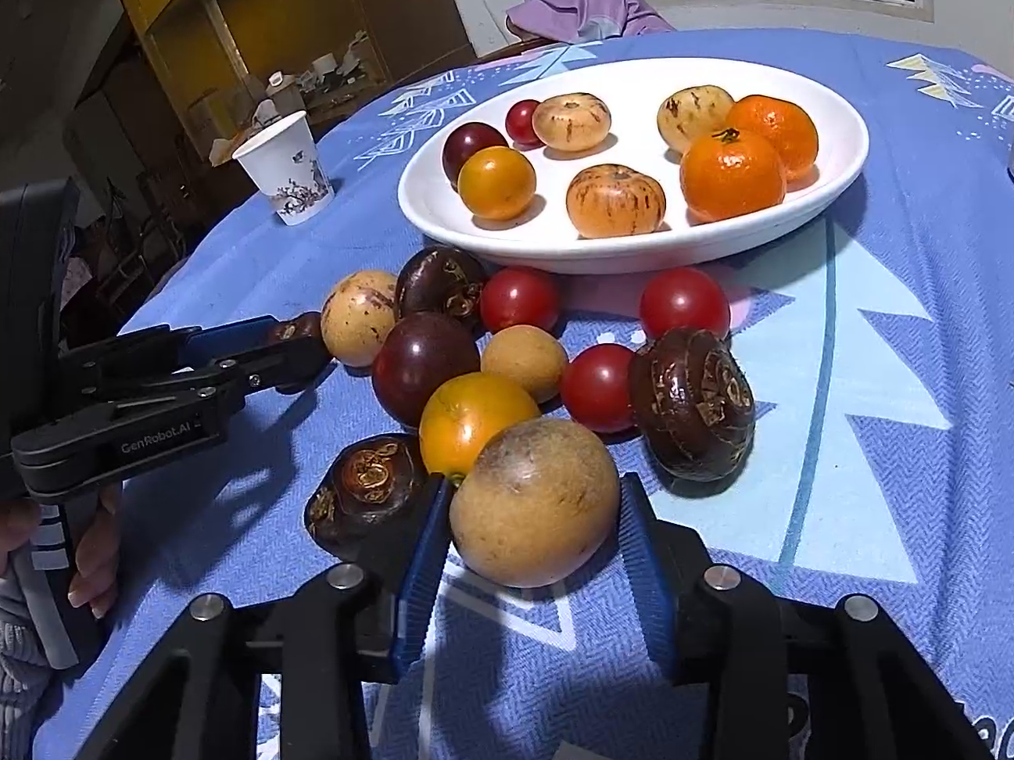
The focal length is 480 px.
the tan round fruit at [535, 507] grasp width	3.4 centimetres
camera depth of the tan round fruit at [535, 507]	10.0 centimetres
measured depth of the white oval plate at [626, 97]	30.7 centimetres
